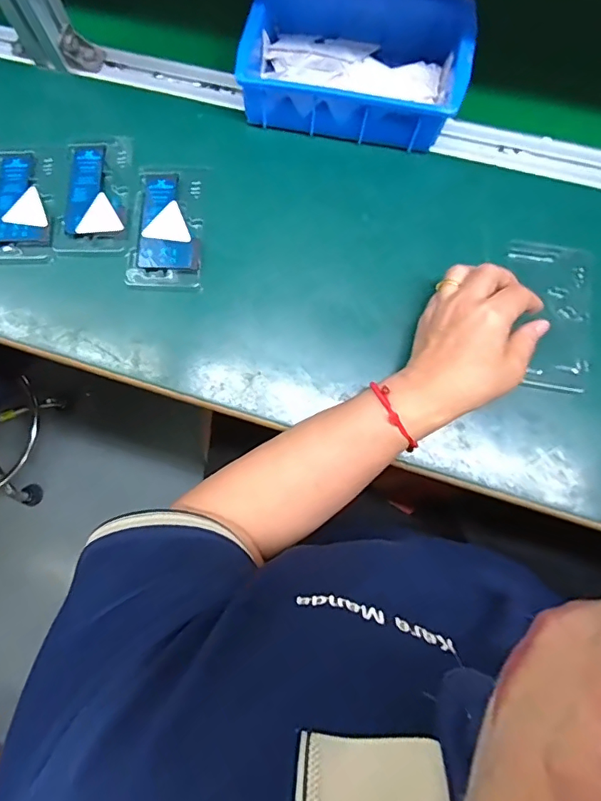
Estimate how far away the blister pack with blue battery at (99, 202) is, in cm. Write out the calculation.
Opposite edges: (97, 141), (91, 254)
Physical size: about 11.2 cm
Size in pixels = sqrt((97 - 91)^2 + (254 - 141)^2) = 113 px
Focal length: about 500 px
Distance = focal length * physical size / size in pixels = 500 * 11.2 / 113 = 49.6 cm
